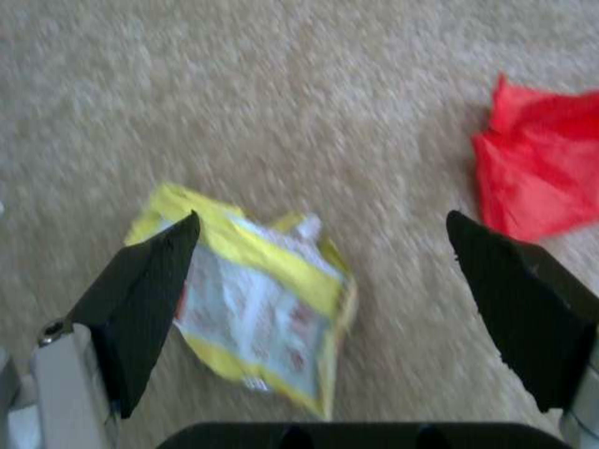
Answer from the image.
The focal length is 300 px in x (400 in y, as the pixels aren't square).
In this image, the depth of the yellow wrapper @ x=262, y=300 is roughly 13 centimeters.
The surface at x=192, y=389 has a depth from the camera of 13 centimeters.
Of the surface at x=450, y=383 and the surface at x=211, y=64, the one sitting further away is the surface at x=211, y=64.
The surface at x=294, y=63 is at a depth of 20 centimeters.
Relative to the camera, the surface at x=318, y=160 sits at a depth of 18 centimeters.
